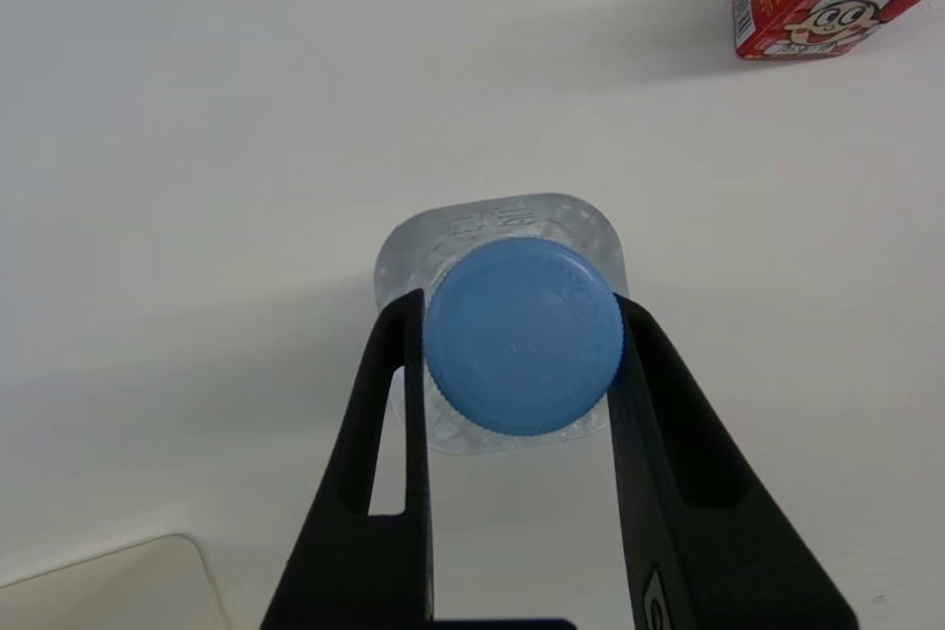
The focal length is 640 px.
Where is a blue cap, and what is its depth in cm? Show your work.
Pixel: (525, 322)
Endpoints: (453, 266), (592, 406)
Span in the image = sqrt((592 - 453)**2 + (406 - 266)**2) = 197 px
True span ~ 2.9 cm
Distance from the camera = focal length * true span / span in the image = 640 * 2.9 / 197 = 9.4 cm
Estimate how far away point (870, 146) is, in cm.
26.9
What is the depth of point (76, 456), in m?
0.276
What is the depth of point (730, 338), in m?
0.273
